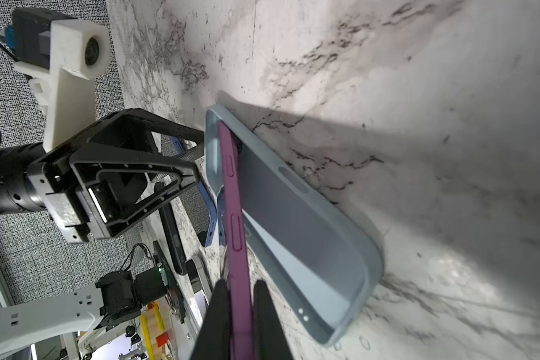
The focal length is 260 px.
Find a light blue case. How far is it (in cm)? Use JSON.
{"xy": [304, 238], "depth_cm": 13.9}
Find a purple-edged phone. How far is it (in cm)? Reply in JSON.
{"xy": [234, 206], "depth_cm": 11.4}
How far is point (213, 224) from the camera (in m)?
0.26
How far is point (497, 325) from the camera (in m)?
0.07
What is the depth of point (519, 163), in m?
0.07
